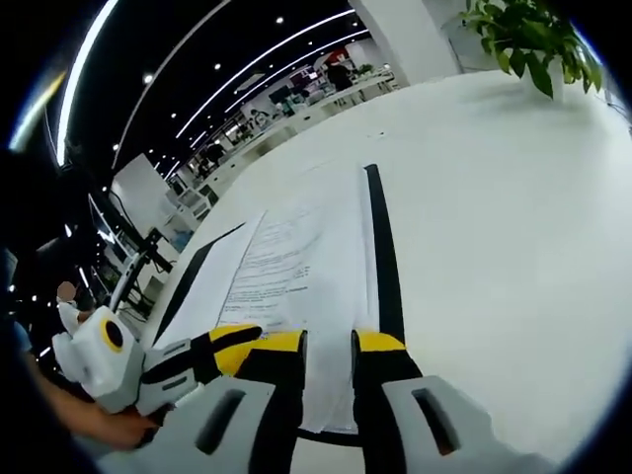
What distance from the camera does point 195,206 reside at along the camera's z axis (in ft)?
9.413

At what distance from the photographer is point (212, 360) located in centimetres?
13.2

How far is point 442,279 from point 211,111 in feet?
21.313

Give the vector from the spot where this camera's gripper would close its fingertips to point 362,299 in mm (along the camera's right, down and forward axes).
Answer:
(23, -22, 16)

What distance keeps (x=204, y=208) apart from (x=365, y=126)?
3.144 meters

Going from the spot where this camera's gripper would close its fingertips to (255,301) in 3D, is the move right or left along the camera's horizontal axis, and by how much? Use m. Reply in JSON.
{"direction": "left", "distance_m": 0.074}

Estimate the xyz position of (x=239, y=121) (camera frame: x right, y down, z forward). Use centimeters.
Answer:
(-241.8, -343.0, 486.2)

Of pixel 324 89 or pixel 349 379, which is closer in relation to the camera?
pixel 349 379

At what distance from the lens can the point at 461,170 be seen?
7.25 inches

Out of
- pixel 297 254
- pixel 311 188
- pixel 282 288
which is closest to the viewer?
pixel 282 288

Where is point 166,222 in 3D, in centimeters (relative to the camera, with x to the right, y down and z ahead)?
(-324.5, -40.7, 337.1)

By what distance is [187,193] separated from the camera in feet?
8.934

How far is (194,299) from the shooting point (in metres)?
0.298

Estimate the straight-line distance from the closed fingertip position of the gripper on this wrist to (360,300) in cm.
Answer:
3.4

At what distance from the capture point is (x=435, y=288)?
0.124 m

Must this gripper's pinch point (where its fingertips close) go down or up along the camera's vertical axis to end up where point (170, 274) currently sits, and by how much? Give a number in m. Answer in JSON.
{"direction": "down", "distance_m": 0.040}

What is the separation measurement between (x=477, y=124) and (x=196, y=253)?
67.7 cm

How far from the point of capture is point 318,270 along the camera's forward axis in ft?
0.597

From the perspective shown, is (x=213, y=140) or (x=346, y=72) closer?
(x=346, y=72)

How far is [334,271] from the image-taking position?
17.2 cm

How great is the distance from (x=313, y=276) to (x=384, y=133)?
335mm

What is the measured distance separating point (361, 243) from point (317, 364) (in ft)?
0.354

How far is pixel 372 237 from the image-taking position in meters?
0.184

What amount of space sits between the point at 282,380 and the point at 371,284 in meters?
0.102

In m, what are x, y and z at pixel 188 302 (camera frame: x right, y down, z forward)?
(-0.246, 0.108, 0.306)

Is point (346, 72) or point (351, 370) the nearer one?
point (351, 370)

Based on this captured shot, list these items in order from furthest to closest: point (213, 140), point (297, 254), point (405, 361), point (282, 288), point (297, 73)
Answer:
1. point (213, 140)
2. point (297, 73)
3. point (297, 254)
4. point (282, 288)
5. point (405, 361)
